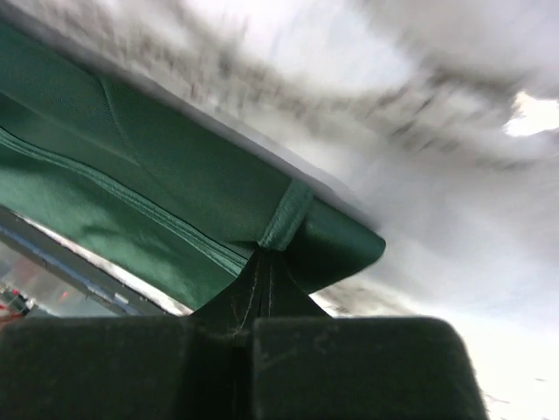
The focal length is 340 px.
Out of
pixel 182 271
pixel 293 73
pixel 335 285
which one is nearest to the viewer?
pixel 293 73

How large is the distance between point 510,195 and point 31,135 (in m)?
0.199

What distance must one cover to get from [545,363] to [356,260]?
85 millimetres

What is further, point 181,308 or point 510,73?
point 181,308

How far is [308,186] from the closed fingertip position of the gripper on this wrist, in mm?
48

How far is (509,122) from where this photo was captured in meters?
0.073

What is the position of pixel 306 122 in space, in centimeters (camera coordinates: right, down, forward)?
(0.7, -2.5, 9.7)

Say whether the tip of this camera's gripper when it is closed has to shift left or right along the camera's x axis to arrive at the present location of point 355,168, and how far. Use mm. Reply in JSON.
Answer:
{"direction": "right", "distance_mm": 28}

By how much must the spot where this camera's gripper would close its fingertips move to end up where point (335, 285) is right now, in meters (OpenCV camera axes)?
(0.030, 0.013, 0.004)

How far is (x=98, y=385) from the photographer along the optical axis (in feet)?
0.099

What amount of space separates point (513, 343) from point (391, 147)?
0.096 meters

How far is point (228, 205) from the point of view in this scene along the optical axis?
0.392ft

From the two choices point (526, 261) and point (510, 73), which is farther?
point (526, 261)

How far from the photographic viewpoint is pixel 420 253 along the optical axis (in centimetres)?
11.5

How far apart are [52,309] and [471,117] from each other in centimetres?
82.5

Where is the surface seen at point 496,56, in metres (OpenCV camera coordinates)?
(0.042, -0.030, 0.066)

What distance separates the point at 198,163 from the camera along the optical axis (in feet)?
0.382

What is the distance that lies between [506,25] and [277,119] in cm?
5.7

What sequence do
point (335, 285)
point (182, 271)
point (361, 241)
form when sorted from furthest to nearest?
1. point (182, 271)
2. point (335, 285)
3. point (361, 241)

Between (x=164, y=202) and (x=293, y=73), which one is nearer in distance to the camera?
(x=293, y=73)

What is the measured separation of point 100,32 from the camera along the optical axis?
10.5 cm

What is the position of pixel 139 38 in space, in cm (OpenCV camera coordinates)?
(-4.2, -5.1, 10.0)

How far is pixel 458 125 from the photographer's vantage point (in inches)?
3.09

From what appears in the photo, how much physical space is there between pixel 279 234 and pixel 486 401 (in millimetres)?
146

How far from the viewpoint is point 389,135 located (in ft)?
0.289

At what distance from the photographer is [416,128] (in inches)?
3.29

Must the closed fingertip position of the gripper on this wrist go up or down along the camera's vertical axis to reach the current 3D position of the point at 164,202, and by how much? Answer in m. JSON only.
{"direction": "up", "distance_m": 0.024}
